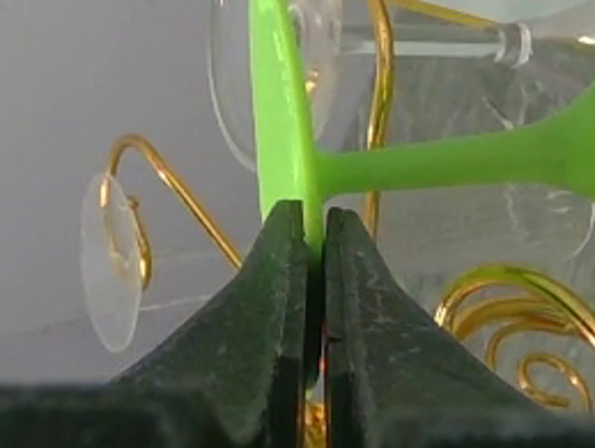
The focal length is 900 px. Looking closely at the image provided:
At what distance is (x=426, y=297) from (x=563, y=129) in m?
0.568

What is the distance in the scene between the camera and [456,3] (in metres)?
0.492

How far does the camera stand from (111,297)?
32.5cm

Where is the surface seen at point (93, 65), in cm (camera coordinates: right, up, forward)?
(-14.2, 11.0, 61.9)

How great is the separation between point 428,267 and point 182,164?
0.211 m

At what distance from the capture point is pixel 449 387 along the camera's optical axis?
0.079 meters

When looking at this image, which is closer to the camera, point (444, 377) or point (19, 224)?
point (444, 377)

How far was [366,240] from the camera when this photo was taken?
0.123 meters

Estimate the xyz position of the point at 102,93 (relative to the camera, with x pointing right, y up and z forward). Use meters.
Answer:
(-0.139, 0.094, 0.640)

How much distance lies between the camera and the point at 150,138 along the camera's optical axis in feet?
2.267

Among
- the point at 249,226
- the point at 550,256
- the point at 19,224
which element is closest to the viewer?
the point at 550,256

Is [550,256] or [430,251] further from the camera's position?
[430,251]

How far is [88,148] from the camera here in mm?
671

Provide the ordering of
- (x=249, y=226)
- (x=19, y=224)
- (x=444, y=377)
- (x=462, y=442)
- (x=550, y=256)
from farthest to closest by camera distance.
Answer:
(x=249, y=226) > (x=19, y=224) > (x=550, y=256) > (x=444, y=377) > (x=462, y=442)

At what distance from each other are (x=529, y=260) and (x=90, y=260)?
14.38 inches

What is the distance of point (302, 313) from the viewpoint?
9.9cm

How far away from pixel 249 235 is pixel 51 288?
17.8 centimetres

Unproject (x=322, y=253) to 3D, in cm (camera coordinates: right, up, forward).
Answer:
(0.3, -0.4, 12.0)

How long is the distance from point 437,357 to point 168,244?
71.5 centimetres

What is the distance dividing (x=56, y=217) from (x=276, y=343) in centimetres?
63.9

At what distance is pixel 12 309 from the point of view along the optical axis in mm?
751

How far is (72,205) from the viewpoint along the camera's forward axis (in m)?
0.702

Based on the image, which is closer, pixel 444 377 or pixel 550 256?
pixel 444 377
